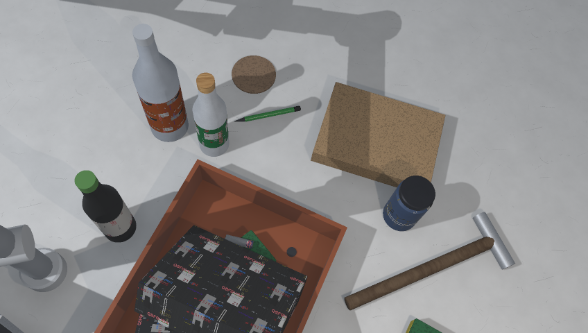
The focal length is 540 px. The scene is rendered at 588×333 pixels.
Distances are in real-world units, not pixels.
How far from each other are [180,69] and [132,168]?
0.247 m

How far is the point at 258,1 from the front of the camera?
1.239 m

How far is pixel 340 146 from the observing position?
1.054 meters

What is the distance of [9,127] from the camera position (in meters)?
1.065

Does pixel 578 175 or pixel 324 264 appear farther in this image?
pixel 578 175

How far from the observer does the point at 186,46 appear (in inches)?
46.21

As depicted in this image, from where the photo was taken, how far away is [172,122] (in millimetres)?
1012

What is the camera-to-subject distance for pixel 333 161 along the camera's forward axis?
3.465 ft

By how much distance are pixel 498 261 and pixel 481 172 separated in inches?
7.43

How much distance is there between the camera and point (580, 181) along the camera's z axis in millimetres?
1110

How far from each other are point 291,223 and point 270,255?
91mm

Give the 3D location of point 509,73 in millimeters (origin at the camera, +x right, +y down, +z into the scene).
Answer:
(486, -210, 1208)

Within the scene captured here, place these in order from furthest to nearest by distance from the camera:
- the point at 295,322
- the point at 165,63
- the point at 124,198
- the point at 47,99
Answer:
the point at 47,99
the point at 124,198
the point at 295,322
the point at 165,63

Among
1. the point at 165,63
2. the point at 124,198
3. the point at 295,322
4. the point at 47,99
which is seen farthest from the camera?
the point at 47,99

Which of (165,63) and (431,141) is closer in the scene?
(165,63)

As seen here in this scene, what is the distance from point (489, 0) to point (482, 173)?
1.522 feet

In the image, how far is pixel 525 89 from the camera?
3.914 feet

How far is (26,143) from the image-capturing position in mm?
1054

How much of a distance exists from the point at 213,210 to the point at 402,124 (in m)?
0.414

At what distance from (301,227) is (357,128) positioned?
0.751 feet

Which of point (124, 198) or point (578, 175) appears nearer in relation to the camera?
point (124, 198)

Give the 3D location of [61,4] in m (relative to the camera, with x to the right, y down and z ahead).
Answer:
(-0.518, -0.360, 1.194)

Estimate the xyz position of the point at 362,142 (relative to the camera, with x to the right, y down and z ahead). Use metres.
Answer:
(0.135, -0.047, 1.061)
